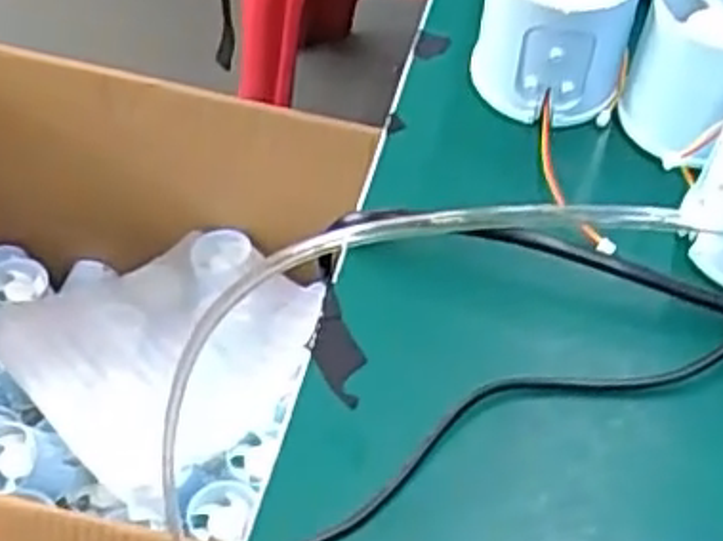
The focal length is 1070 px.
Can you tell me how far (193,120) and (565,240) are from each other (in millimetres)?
568

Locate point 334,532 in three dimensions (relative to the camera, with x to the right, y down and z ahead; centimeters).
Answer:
(-0.7, 7.2, 29.3)

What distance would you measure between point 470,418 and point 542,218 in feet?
0.219

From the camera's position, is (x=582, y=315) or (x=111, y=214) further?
(x=111, y=214)

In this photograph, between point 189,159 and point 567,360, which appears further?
point 189,159

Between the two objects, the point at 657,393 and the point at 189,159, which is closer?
the point at 657,393

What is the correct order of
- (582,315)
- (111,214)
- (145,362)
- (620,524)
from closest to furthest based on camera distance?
(620,524)
(582,315)
(145,362)
(111,214)

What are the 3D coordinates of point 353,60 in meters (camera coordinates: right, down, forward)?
(-0.010, -0.289, 1.492)

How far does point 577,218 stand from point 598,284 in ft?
0.077

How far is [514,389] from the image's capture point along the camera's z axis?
32.2 cm

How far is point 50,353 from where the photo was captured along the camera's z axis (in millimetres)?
853

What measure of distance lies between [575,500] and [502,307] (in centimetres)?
6.6

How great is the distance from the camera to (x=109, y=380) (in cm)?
82.8

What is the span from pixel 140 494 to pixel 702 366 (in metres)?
0.489

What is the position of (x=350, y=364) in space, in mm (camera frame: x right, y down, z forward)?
(-3, 29, 329)

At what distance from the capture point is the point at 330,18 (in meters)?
1.428

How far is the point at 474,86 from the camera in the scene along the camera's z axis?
0.403 metres

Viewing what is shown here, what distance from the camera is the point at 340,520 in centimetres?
29.5

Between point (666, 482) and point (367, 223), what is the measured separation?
0.403 ft

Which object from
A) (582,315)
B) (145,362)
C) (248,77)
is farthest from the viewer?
(248,77)

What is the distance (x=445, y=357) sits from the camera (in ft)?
1.077

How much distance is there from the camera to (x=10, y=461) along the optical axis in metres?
0.770

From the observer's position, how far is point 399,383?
0.324 meters
